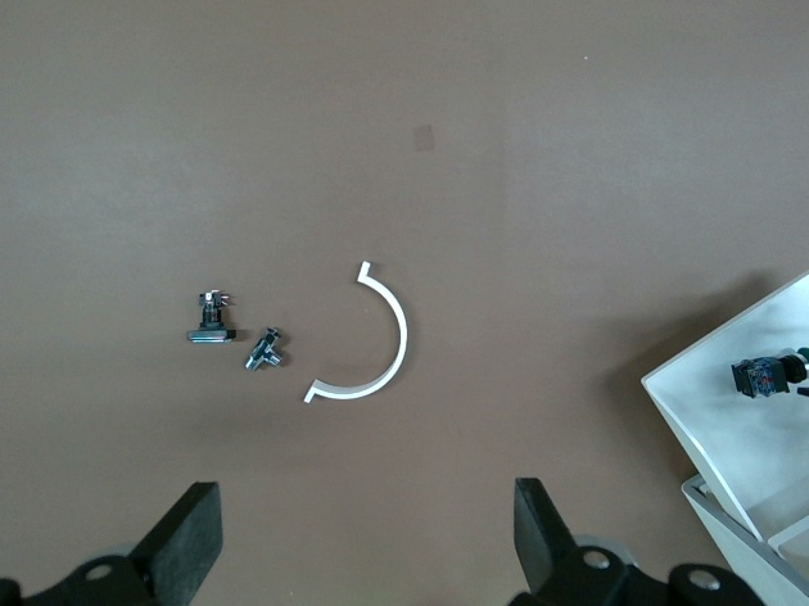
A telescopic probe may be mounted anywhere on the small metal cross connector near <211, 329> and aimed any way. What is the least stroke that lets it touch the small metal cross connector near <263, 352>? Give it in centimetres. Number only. 2.8
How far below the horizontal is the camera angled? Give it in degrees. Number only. 82
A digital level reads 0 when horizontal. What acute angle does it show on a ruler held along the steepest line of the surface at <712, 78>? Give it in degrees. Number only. 0
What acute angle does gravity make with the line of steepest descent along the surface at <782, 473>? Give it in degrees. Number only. 78
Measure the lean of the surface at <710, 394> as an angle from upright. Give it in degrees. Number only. 79
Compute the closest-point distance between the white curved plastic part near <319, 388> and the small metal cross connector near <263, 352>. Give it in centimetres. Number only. 4.9
